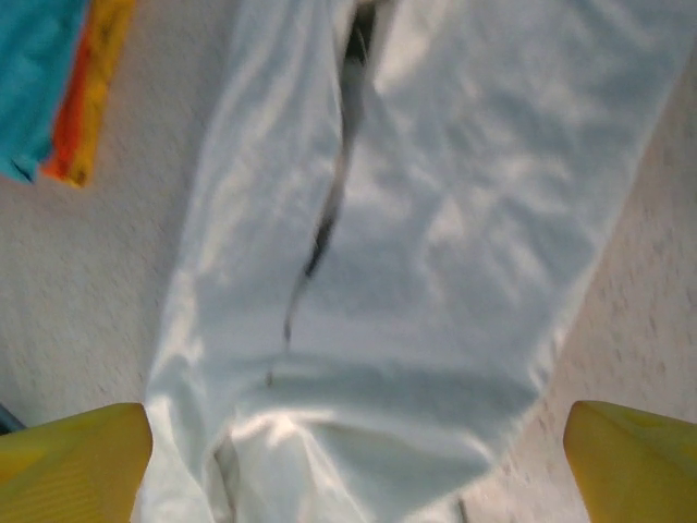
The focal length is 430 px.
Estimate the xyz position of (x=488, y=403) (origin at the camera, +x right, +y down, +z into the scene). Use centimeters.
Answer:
(7.1, 7.0, 21.7)

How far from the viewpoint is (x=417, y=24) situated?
0.233 m

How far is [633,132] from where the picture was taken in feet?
0.618

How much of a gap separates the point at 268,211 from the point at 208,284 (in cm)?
7.2

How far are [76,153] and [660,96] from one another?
397 millimetres

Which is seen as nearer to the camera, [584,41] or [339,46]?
[584,41]

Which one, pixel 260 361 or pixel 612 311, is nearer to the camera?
pixel 612 311

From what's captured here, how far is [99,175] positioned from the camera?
359mm

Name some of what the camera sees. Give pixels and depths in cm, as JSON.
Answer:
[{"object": "folded teal t-shirt", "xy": [38, 76], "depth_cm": 30.7}, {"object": "orange t-shirt", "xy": [93, 92], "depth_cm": 34.3}]

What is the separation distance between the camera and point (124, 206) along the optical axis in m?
0.344

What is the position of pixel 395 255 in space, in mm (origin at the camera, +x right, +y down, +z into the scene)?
(26, -6, 239)

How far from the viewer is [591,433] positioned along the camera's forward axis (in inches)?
3.31

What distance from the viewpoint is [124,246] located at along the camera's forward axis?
34.4 centimetres

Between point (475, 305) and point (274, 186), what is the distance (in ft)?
0.477

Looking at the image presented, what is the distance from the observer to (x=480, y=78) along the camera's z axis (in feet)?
0.715

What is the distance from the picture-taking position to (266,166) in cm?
28.0

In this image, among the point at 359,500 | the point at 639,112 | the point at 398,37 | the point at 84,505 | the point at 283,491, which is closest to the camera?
the point at 84,505

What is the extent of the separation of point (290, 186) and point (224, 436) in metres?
0.178
